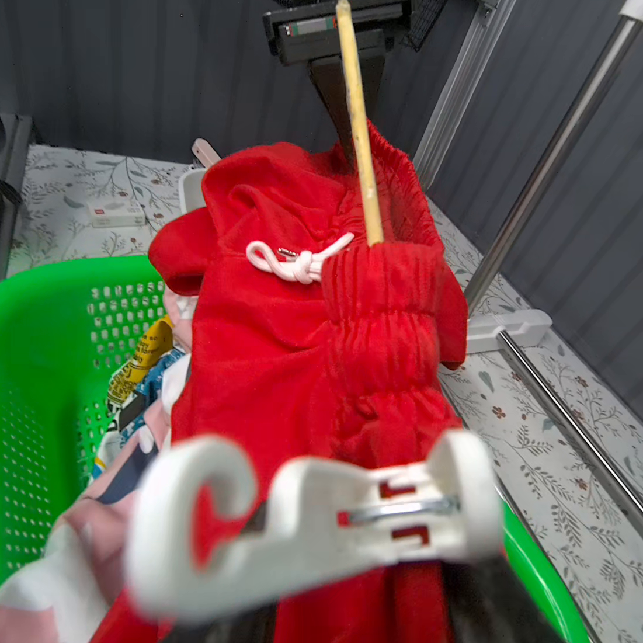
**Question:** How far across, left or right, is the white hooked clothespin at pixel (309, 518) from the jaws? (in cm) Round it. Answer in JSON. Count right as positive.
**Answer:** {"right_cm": -1}

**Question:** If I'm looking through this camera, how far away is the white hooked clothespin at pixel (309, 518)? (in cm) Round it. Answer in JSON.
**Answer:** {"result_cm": 6}

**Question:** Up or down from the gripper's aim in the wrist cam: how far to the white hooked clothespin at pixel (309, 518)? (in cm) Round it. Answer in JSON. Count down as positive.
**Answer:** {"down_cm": -3}

